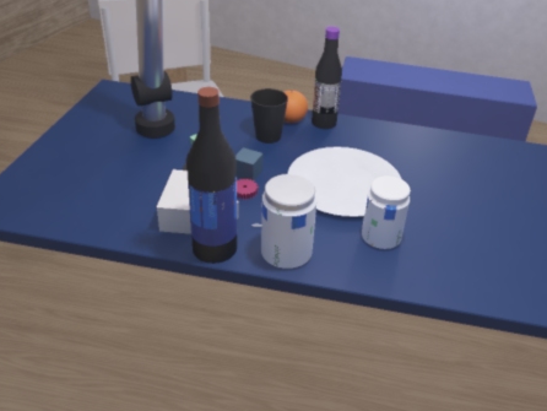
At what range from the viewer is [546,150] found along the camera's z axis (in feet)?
4.222

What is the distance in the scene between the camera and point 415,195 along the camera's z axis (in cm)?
113.8

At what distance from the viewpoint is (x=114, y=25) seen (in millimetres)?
2248

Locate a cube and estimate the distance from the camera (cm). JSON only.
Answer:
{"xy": [249, 165], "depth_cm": 113.3}

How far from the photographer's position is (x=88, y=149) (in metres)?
1.232

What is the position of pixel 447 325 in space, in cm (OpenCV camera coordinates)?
(63.4, 44.0, 208.2)

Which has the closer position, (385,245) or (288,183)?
(288,183)

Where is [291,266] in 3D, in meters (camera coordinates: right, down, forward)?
(0.030, 0.102, 0.962)

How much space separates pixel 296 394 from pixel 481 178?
1.005 m

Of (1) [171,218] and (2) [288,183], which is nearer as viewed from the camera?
(2) [288,183]

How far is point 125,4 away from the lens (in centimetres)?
221.5

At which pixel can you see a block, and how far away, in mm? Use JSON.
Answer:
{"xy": [174, 205], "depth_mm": 1007}

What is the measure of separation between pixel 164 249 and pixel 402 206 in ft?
1.347

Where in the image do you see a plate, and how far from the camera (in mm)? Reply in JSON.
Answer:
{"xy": [341, 177], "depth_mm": 1173}

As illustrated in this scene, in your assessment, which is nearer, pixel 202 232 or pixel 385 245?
pixel 202 232

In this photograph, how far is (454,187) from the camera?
3.820 ft

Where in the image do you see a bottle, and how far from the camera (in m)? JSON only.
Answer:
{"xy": [328, 82], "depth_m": 1.251}

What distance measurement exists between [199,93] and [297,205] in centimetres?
22.4

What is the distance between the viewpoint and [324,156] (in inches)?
47.95

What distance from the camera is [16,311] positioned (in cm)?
210.4

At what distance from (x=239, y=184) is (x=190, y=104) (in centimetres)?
35.9
